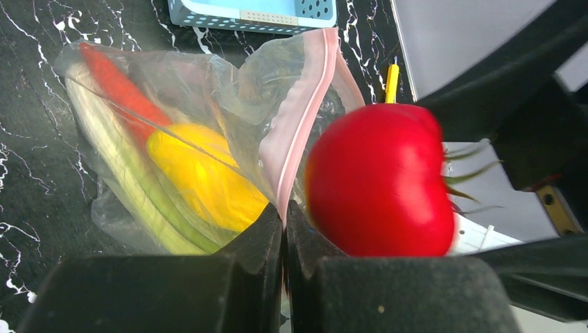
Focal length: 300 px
The camera sees the basket near (249, 19) at a depth of 342 millimetres.
The camera sees point (91, 179) at a depth of 338 millimetres.
The depth of point (365, 212) is 117 millimetres.
Measured from the camera, point (317, 182) is 130 millimetres away.
The depth of point (426, 75) exceeds that of point (549, 152) by 506 millimetres.
The estimated depth of point (326, 171) from the camera is 126 millimetres.
The direct distance between the basket near (249, 19) and point (365, 212) works out to 303 millimetres.
